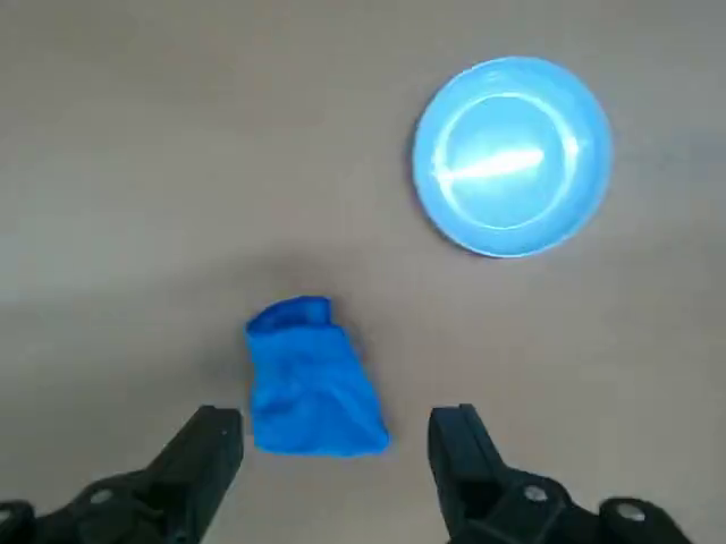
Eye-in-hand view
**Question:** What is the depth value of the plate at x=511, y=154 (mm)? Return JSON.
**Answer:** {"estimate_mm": 457}

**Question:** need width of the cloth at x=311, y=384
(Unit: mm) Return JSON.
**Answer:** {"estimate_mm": 118}

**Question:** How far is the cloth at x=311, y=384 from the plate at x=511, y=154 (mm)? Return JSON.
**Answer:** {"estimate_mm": 317}

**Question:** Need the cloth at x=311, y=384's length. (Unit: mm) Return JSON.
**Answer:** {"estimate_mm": 170}

